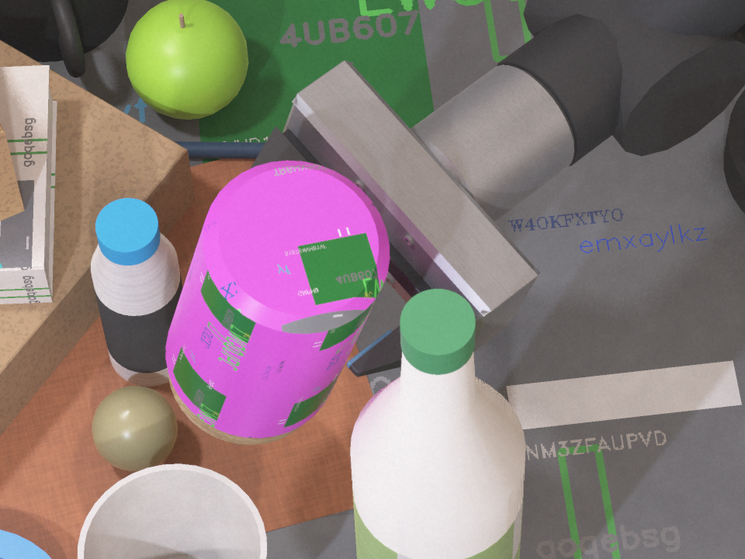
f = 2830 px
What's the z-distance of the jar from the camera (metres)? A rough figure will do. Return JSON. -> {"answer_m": 1.2}
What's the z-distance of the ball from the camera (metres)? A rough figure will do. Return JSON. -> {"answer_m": 1.4}
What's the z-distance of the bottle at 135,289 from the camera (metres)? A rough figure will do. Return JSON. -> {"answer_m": 1.4}
